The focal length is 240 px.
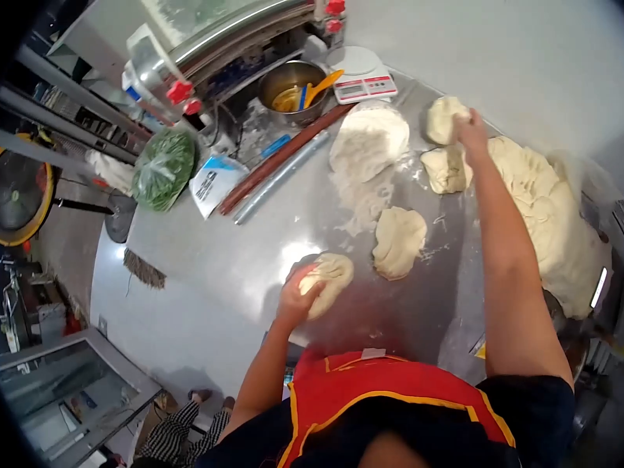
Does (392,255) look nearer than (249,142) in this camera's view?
Yes

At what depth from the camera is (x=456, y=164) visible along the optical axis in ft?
1.564

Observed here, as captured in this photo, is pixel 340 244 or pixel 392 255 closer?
pixel 392 255

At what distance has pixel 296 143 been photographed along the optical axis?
1.721ft

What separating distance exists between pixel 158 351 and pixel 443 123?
1941 mm

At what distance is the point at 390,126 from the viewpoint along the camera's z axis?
47.8cm

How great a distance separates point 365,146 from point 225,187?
1.061 feet

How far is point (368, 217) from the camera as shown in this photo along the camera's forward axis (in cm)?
52.7

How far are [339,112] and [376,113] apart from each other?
0.091m

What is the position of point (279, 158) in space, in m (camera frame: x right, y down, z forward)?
(-0.077, -0.171, 0.526)

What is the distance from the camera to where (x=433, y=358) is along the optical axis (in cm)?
51.4

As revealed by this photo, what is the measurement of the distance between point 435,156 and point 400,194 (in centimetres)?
12.8

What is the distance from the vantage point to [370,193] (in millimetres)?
525

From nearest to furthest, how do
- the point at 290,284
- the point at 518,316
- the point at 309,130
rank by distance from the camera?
the point at 518,316, the point at 290,284, the point at 309,130

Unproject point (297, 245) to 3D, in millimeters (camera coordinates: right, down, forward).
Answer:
(-33, 27, 549)

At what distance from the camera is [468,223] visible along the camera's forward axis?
52.1 cm

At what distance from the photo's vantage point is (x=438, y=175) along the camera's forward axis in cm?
48.7

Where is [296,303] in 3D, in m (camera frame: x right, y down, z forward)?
(-0.030, 0.130, 0.438)

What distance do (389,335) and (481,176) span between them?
41.5 centimetres

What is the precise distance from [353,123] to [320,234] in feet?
0.846

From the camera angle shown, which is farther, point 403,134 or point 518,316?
point 403,134

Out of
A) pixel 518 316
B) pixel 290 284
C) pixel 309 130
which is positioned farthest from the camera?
pixel 309 130

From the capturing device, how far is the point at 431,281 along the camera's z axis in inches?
20.63
